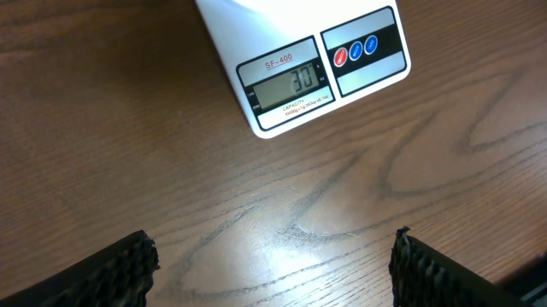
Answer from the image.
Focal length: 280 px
(1) The display near (295, 82) within 30 cm of the fingers' ends? Return a boolean.
Solution: True
